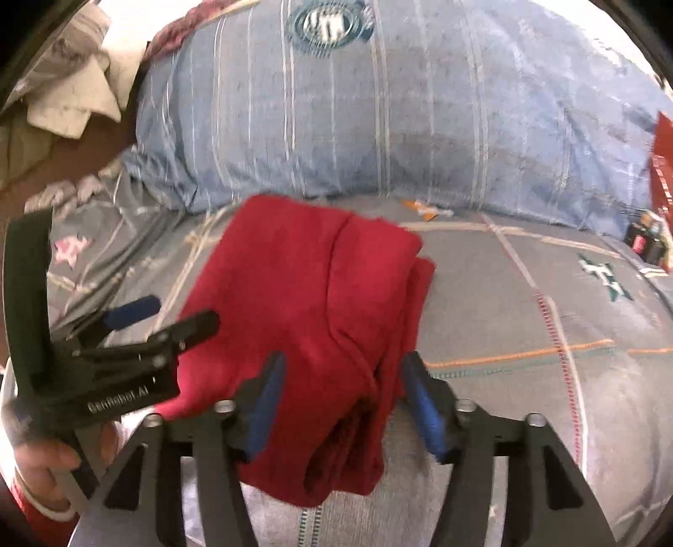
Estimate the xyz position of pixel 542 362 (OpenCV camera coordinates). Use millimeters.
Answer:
(175, 65, 167)

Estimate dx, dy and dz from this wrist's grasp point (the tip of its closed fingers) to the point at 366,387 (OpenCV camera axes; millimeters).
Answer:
(13, 19, 7)

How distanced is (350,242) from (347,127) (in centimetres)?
25.8

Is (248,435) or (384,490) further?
(384,490)

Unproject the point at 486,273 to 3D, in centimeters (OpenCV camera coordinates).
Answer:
(15.7, -1.4, 24.9)

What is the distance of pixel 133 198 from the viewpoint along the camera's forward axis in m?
0.38

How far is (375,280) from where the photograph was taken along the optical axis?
0.18 meters

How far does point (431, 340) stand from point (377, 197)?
0.28 metres

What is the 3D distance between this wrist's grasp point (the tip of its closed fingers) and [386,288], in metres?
0.06

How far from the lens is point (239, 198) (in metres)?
0.46

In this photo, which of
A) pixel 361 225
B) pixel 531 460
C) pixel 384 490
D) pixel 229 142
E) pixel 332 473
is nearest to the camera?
pixel 531 460

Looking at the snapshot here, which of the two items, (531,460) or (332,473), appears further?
(332,473)

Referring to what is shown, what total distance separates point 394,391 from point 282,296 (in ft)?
0.34

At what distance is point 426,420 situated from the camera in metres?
0.08

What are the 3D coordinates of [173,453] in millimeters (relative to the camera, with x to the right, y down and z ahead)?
(-53, 53, 56)

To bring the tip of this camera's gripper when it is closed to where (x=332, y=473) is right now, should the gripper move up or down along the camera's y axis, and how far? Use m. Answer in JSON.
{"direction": "down", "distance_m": 0.063}

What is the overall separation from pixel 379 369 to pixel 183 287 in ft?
0.92

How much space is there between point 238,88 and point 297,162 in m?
0.20

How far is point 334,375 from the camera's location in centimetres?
14.0

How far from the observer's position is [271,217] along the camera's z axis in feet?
0.78

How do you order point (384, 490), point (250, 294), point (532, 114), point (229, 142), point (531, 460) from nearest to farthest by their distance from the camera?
point (531, 460), point (384, 490), point (250, 294), point (532, 114), point (229, 142)

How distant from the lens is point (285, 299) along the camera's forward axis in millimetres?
182

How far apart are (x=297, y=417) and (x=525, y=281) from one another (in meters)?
0.26

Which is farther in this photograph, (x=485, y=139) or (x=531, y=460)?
(x=485, y=139)

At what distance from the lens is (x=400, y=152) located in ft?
1.17

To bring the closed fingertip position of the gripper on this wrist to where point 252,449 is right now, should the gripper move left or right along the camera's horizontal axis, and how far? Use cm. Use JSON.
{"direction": "left", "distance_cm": 2.8}

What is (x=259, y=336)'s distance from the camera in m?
0.17
